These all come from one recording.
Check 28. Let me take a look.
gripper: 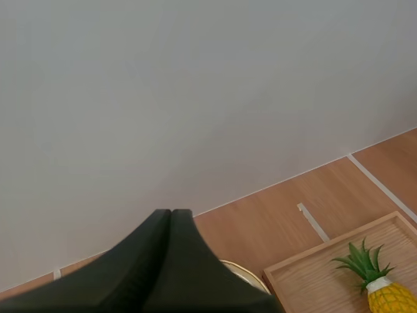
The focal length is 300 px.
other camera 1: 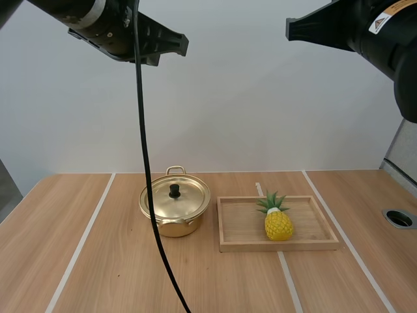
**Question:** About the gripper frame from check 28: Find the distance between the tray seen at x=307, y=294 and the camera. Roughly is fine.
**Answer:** 46 cm

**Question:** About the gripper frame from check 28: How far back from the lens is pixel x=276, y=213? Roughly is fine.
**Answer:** 57 cm

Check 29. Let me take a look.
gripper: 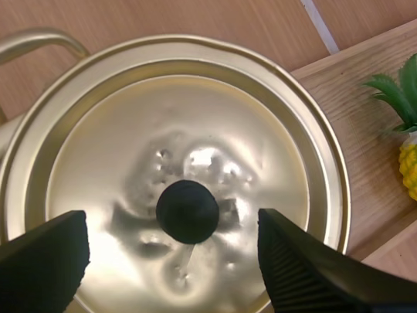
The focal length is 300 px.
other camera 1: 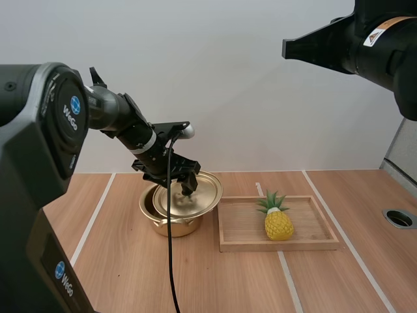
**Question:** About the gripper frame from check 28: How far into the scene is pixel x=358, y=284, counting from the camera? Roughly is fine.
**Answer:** 46 cm

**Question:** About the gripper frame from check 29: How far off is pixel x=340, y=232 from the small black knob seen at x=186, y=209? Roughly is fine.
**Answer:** 8 cm

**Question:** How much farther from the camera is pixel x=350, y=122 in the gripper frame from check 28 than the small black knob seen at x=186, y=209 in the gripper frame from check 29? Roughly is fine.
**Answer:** 42 cm

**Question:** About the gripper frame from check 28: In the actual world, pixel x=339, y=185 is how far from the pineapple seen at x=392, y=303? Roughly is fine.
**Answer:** 25 cm

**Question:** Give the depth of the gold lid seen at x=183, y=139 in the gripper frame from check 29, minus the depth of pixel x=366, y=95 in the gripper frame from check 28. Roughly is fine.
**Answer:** -36 cm

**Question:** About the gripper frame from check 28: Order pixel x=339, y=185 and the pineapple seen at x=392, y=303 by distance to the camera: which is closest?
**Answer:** the pineapple seen at x=392, y=303

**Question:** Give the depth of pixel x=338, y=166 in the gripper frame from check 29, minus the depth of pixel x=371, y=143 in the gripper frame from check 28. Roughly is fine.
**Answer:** -50 cm

